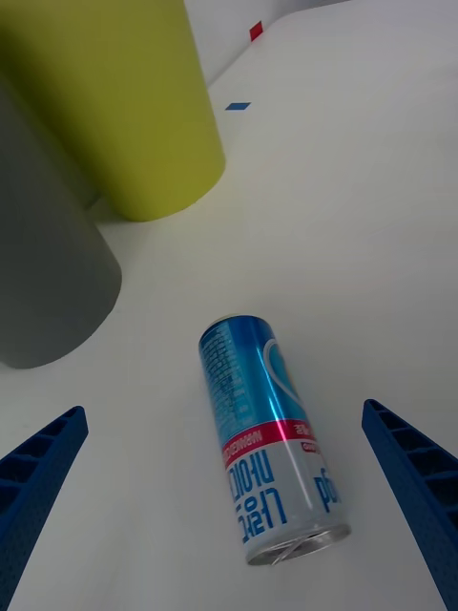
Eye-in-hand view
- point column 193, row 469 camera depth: 0.242 metres
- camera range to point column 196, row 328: 0.317 metres
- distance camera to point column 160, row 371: 0.302 metres
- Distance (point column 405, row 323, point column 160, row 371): 0.185 metres
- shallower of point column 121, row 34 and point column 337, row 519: point column 337, row 519
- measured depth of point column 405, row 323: 0.252 metres
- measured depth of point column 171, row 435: 0.263 metres
